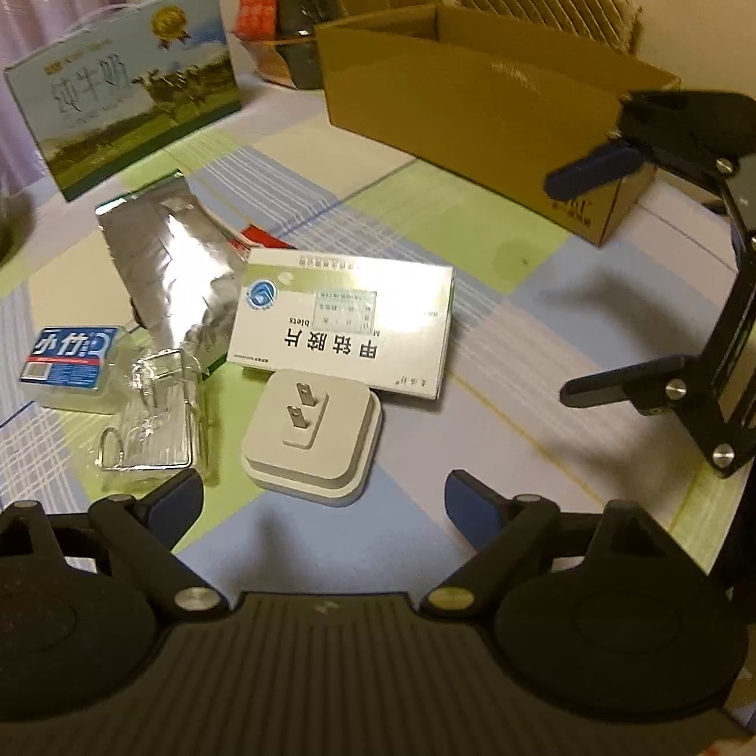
Which of these two is further from the camera: the silver foil pouch, the white plug adapter? Reply in plain English.
Answer:
The silver foil pouch is further.
What's the distance to the cardboard box at x=499, y=100 from the camera position? Reply in plain English.
Answer:
26.6 cm, roughly.
How much jaw opening does the white plug adapter require? Reply in plain English.
Answer:
I'd say 6.1 cm.
The cardboard box at x=499, y=100 is how far from the silver foil pouch at x=179, y=268? Reply in plain English.
Answer:
Just about 26.6 cm.
